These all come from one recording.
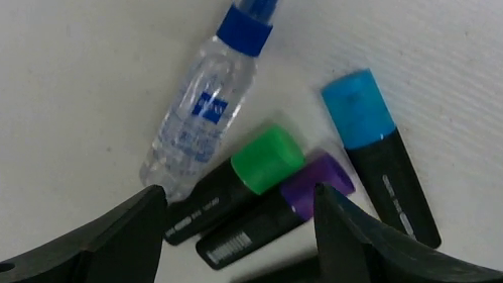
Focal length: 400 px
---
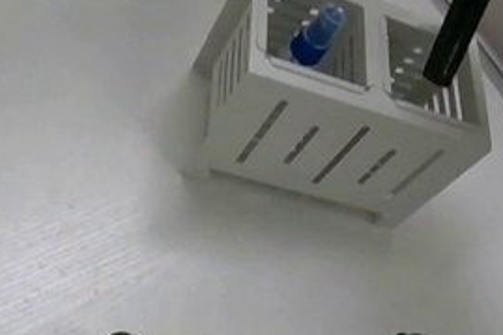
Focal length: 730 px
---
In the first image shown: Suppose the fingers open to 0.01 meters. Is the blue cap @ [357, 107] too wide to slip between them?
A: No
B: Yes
B
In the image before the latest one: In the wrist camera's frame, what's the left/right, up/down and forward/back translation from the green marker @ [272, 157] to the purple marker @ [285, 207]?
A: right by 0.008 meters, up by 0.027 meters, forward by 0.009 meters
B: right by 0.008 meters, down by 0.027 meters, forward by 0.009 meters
B
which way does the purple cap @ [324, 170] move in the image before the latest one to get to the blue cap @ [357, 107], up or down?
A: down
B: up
B
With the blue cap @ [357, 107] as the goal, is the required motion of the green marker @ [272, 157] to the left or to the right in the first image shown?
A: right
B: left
A
